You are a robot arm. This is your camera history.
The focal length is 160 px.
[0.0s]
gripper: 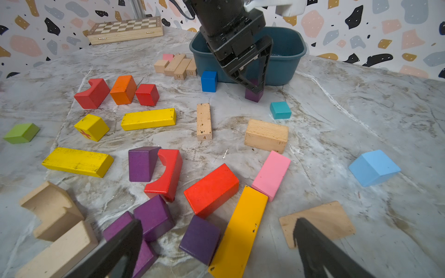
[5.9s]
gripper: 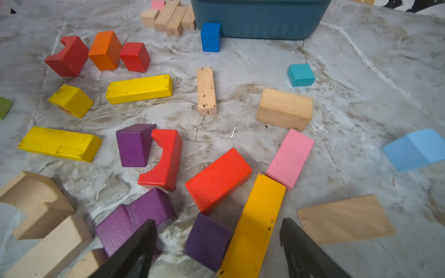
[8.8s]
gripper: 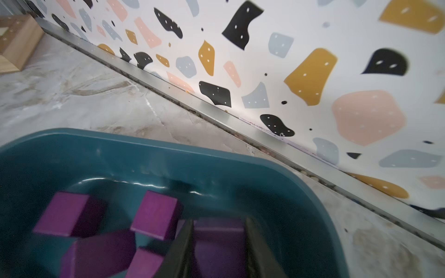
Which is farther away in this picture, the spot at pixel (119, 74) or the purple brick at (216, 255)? the spot at pixel (119, 74)
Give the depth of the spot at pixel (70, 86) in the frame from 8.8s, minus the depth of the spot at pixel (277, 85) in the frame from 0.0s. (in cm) -10.7 cm
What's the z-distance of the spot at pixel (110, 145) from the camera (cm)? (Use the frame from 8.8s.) approx. 12.4 cm
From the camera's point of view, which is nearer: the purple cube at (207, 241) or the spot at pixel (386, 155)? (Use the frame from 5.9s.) the purple cube at (207, 241)
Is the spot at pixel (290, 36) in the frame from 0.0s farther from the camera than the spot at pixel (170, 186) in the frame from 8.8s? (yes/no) yes
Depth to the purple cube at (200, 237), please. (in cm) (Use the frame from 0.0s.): approx. 14.8 cm
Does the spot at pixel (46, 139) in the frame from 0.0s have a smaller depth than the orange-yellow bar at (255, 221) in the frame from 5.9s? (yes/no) no
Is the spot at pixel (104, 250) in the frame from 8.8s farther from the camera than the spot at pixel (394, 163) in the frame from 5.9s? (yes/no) no
